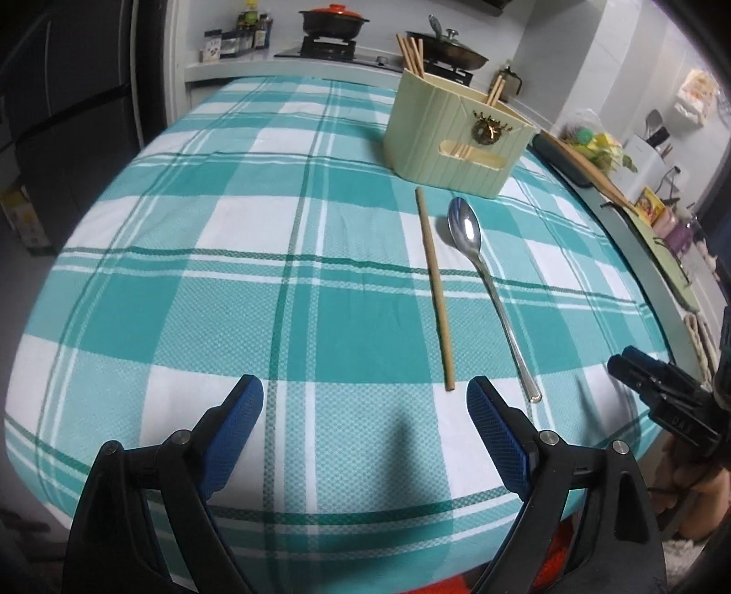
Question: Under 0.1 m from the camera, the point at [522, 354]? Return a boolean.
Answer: false

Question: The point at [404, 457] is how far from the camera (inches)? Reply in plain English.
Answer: The range from the camera to the point at [404, 457] is 5.5 in.

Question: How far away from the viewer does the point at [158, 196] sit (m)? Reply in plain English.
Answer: Relative to the camera, the point at [158, 196] sits at a depth of 0.221 m.

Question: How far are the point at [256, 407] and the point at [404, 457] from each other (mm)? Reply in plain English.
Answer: The straight-line distance between the point at [256, 407] and the point at [404, 457] is 86 mm.

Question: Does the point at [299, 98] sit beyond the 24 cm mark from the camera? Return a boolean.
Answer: true

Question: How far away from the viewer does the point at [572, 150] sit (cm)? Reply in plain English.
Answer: In this image, the depth of the point at [572, 150] is roughly 57.5 cm.

